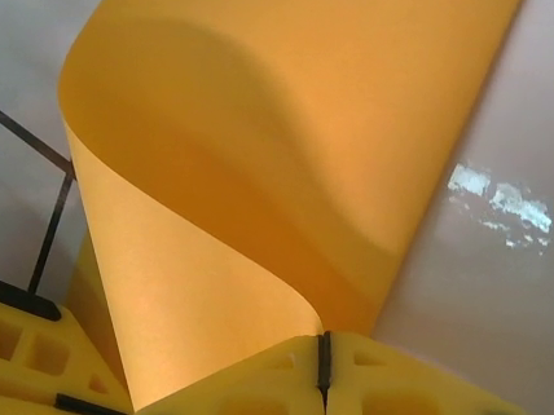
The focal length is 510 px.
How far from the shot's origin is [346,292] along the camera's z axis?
0.100 m

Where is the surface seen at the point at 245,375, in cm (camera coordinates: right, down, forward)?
(-0.5, 2.5, 7.7)

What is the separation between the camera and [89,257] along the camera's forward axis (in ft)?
0.529

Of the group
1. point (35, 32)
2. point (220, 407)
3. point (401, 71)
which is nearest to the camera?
point (220, 407)

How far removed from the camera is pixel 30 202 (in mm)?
175

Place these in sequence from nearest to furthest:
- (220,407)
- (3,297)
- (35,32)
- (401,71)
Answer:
(220,407)
(401,71)
(3,297)
(35,32)

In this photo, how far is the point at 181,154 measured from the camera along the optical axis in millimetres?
111

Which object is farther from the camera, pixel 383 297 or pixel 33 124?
pixel 33 124

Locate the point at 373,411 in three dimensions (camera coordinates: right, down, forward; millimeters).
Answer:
(14, 28, 72)

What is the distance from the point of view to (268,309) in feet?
0.314

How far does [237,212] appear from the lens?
4.12 inches

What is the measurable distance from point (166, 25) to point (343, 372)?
83 millimetres

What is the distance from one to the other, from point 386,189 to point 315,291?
0.024 meters

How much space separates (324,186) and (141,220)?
3.7 centimetres

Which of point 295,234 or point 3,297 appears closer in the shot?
point 295,234

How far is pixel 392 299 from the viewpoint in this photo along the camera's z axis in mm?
111

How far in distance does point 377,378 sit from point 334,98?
0.169 feet

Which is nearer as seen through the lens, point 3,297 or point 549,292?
point 549,292

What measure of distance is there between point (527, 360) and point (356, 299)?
0.035 m

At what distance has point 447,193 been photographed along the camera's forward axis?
10.4 centimetres

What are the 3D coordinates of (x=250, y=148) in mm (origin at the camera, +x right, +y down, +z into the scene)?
(-5, -12, 105)

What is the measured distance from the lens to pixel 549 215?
0.094m

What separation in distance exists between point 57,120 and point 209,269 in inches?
3.80
